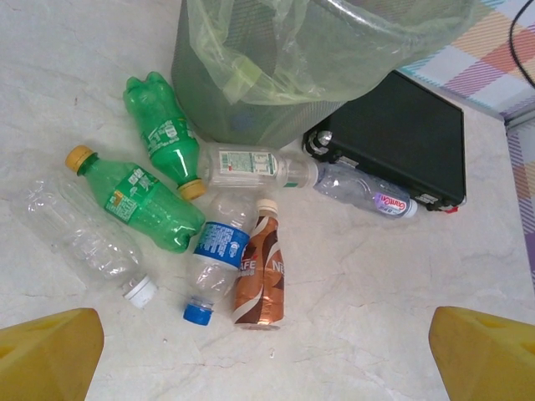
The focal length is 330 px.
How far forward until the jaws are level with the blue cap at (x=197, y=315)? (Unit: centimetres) That'd be 20.2 cm.
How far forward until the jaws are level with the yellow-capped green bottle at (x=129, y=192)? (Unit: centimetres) That'd be 24.5 cm.
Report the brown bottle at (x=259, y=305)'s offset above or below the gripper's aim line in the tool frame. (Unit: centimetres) In the end effector's frame, the vertical correction needed to align with the brown bottle at (x=259, y=305) is 19.2 cm down.
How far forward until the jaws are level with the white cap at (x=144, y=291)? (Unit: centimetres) That'd be 19.7 cm.
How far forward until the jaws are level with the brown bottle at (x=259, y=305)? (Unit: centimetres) That'd be 21.0 cm.
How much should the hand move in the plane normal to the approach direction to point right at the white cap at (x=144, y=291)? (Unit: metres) To center the white cap at (x=144, y=291) on the tool axis, the gripper moves 0.124 m left and 0.161 m down.
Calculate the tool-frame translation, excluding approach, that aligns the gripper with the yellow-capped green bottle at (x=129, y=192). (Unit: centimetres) It's 14.0 cm left and 7.0 cm down in the gripper's frame.
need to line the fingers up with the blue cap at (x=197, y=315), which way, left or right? Pretty sure it's left.
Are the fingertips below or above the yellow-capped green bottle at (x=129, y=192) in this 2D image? In the 2D image, the fingertips are below the yellow-capped green bottle at (x=129, y=192).
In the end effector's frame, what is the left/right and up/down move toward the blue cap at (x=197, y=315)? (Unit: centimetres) The alignment correction needed for the blue cap at (x=197, y=315) in the end effector's frame is 7.2 cm left and 20.0 cm down.
